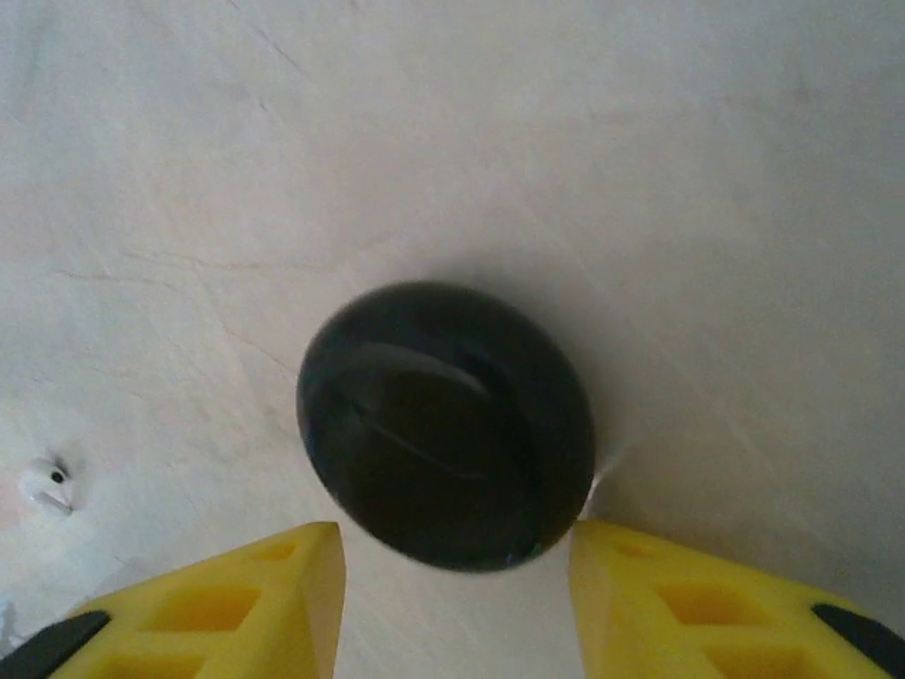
the round black case at (447, 425) relative to gripper = left by 0.001 m; up by 0.028 m; back by 0.004 m
